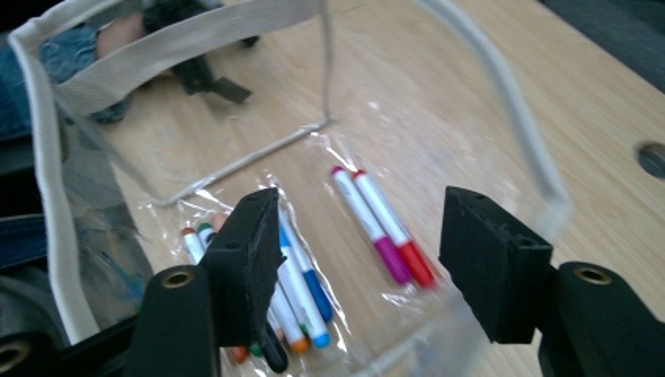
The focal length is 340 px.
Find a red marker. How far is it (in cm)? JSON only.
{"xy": [410, 252], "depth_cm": 31.4}
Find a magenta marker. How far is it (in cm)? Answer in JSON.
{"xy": [385, 245], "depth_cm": 31.7}
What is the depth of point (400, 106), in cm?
40.7
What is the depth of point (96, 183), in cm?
37.8
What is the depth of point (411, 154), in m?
0.38
